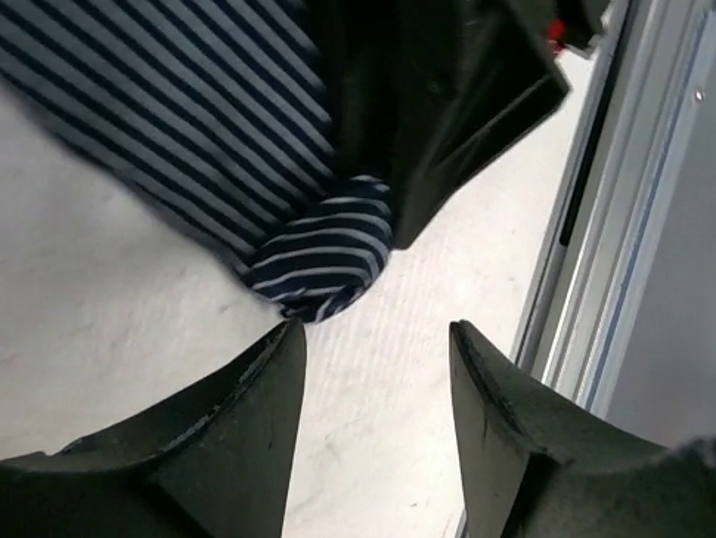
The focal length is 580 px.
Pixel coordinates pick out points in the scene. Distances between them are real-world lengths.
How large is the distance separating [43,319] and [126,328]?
0.079 ft

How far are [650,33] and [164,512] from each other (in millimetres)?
373

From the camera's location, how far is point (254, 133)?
0.193 meters

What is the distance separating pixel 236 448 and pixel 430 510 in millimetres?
246

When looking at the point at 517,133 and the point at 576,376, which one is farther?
the point at 576,376

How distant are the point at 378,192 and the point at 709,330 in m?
0.432

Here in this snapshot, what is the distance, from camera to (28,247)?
0.171m

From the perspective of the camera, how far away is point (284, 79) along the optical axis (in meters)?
0.192

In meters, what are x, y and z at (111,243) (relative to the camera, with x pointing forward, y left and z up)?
(0.183, 0.076, 0.008)

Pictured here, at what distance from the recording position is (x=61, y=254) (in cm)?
17.6

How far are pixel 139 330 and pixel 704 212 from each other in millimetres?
421

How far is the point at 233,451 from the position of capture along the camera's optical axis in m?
0.090

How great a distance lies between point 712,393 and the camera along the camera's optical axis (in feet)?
1.734

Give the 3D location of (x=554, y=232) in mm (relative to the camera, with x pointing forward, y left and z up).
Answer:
(324, -112, 21)

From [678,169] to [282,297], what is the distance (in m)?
0.318

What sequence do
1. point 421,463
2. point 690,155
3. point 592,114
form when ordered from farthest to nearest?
1. point 690,155
2. point 592,114
3. point 421,463

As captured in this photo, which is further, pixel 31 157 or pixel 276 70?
pixel 276 70

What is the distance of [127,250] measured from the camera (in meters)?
0.187

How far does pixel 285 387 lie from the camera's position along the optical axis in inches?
5.05

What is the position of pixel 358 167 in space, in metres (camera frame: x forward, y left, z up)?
(0.204, 0.000, 0.035)

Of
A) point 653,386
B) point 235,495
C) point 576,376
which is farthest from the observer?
point 653,386

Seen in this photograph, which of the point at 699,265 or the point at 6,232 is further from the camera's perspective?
the point at 699,265

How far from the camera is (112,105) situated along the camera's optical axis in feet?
0.553
